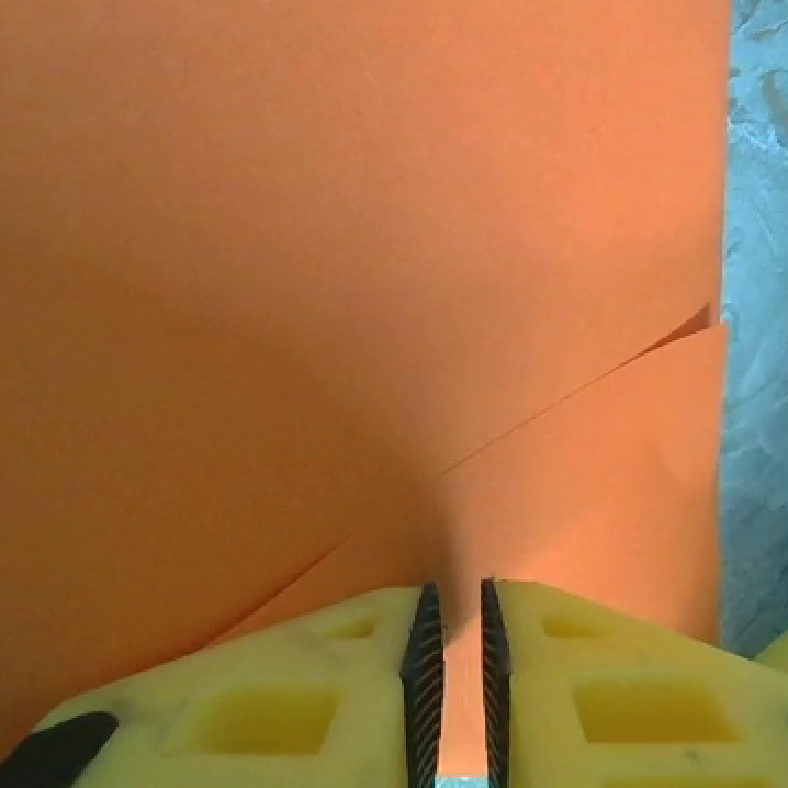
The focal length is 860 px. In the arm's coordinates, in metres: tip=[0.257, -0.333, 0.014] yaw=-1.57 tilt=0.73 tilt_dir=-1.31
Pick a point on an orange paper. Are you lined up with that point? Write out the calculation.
Orange paper: pixel (224, 143)
Spot straight below the gripper: (438, 615)
Gap right in the picture ≈ -0.022 m
Gap up in the picture ≈ 0.053 m
Picture right, in the arm's axes = (cos(yaw), sin(yaw)) = (cos(-1.57), sin(-1.57)) = (0.001, -1.000)
Picture up, in the arm's axes = (-sin(yaw), cos(yaw)) = (1.000, 0.001)
Move = gap right * picture right + gap up * picture up = -0.022 * (0.001, -1.000) + 0.053 * (1.000, 0.001) = (0.053, 0.022) m
Target = tip + move = (0.257, -0.333) + (0.053, 0.022) = (0.310, -0.311) m
Length of the move = sqrt(0.053^2 + 0.022^2) = 0.057 m
Lined up (within 0.02 m)? 0.057 >= 0.02, so no
